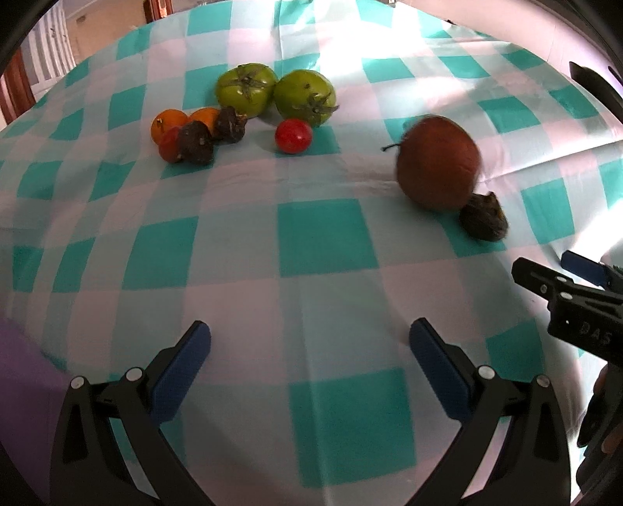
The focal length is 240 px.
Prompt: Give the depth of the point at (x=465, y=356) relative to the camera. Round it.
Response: It's 6 cm away.

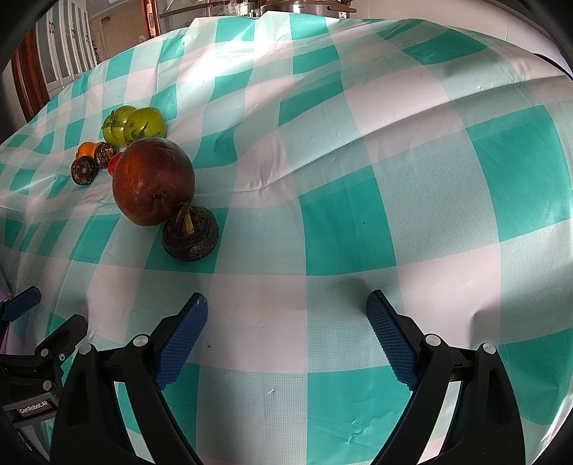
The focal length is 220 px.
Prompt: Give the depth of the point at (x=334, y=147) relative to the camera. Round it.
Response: It's 12 cm away.

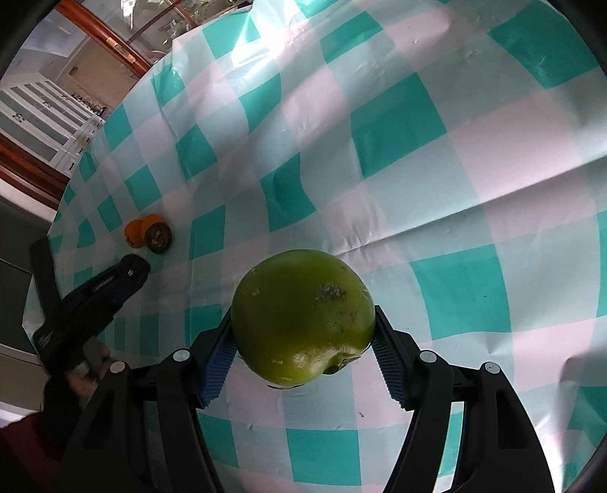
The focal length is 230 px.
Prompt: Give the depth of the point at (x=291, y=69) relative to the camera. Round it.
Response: It's 17 cm away.

